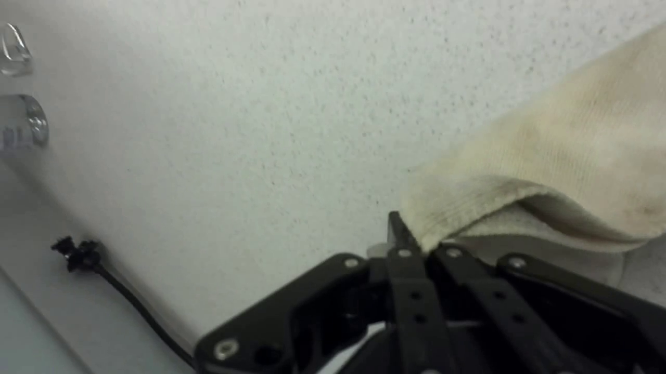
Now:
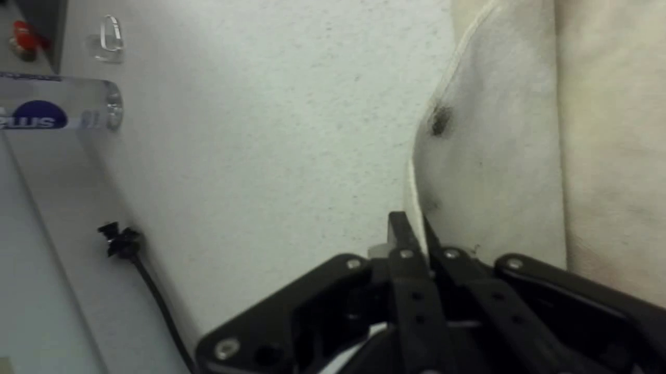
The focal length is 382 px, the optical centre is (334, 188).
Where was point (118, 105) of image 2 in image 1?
[41, 118]
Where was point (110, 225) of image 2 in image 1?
[63, 240]
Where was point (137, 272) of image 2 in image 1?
[105, 281]
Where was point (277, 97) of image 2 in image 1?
[200, 64]
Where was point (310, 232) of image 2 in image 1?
[263, 186]
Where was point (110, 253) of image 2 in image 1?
[71, 268]
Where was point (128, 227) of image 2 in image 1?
[84, 240]
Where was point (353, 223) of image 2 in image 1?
[299, 164]
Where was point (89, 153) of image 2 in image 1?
[22, 177]
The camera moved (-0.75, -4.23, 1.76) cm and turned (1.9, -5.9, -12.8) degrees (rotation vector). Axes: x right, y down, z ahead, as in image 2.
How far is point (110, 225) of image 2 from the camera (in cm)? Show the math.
Same point in image 1: (63, 240)
Lens distortion: small
With the camera's turn undone = (63, 240) rotated by (-1.9, 5.9, 12.8) degrees = (112, 196)
Shift in y = 196 - 225 = -29 px
Pixels from centre = 196 - 188 = 8 px
Depth = (focal length * move down - pixels from centre * move ahead) / shift = (382 * (-4.23) - 8 * 1.76) / (-29) = (-1615.86 - 14.08) / (-29) = -1629.94 / (-29) = 56.2 cm
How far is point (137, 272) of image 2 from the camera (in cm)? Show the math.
Same point in image 1: (105, 281)
Lens distortion: small
With the camera's turn undone = (105, 281) rotated by (-1.9, 5.9, 12.8) degrees = (139, 242)
Shift in y = 242 - 272 = -30 px
Pixels from centre = 242 - 188 = 54 px
Depth = (focal length * move down - pixels from centre * move ahead) / shift = (382 * (-4.23) - 54 * 1.76) / (-30) = (-1615.86 - 95.04) / (-30) = -1710.9 / (-30) = 57.0 cm
